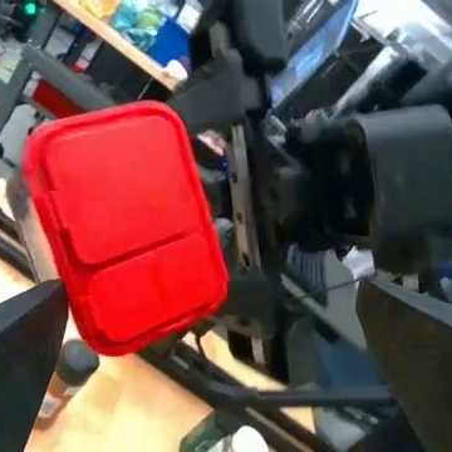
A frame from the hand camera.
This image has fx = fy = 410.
As seen in the frame, should the lid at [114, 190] be carried up or down to reach the brown jar?
1: up
2: down
2

Does the lid have a width larger than 2 cm?
1: Yes
2: No
1

In which horizontal direction must the lid be translated to be centred in the frame?
1: right
2: left
1

Does the brown jar need to be pushed right or left to be horizontally centred in the photo?
1: left
2: right
2

which direction in depth does the brown jar travel to get to the lid: farther from the camera or closer to it?
1: closer
2: farther
1

